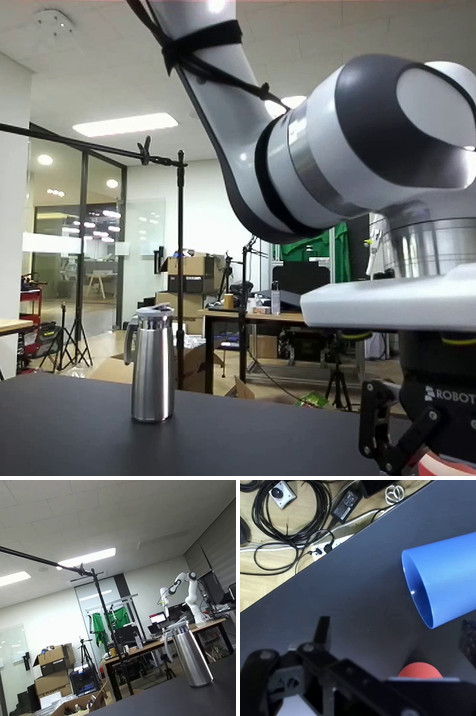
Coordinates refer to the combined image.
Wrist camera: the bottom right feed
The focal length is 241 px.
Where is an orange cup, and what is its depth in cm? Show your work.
Position in the image: (420, 671)
Endpoints: (402, 669), (439, 671)
Apparent span = √((439 − 402)² + (671 − 669)²) = 37 px
Physical span ≈ 4.7 cm
Depth = focal length × physical span / apparent span = 241 × 4.7 / 37 = 30.6 cm
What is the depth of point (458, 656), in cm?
31.5
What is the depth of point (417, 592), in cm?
28.9
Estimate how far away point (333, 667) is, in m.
0.093
